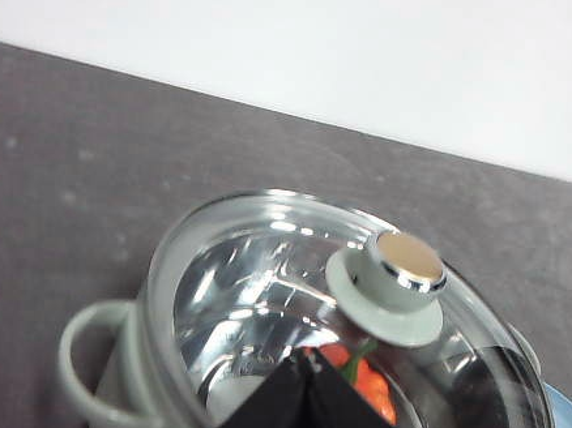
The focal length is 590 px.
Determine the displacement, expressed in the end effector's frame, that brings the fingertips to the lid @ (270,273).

0.9 inches to the left, 3.3 inches down, 10.4 inches forward

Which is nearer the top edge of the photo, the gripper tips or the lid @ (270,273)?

the lid @ (270,273)

